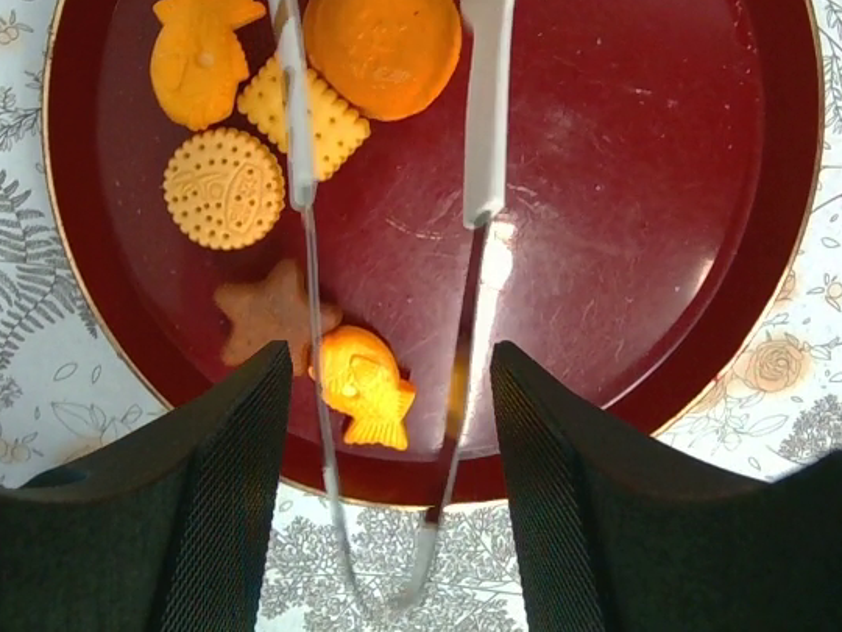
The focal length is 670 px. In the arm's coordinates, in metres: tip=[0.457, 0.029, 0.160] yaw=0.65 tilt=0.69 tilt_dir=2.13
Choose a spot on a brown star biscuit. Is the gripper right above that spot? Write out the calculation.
Brown star biscuit: at (265, 308)
Spot straight below the gripper: (373, 247)
Error right in the picture ≈ -0.044 m
Error up in the picture ≈ -0.021 m
Picture right, in the arm's axes = (cos(yaw), sin(yaw)) = (cos(0.65), sin(0.65)) = (0.796, 0.605)
Picture up, in the arm's axes = (-sin(yaw), cos(yaw)) = (-0.605, 0.796)
Move = error right × picture right + error up × picture up = -0.044 × (0.796, 0.605) + (-0.021) × (-0.605, 0.796) = (-0.022, -0.043) m
Goal = tip + move = (0.457, 0.029) + (-0.022, -0.043) = (0.435, -0.014) m
Length of the move = √((-0.022)² + (-0.043)²) = 0.048 m
Lined up (within 0.02 m)? 0.048 ≥ 0.02, so no
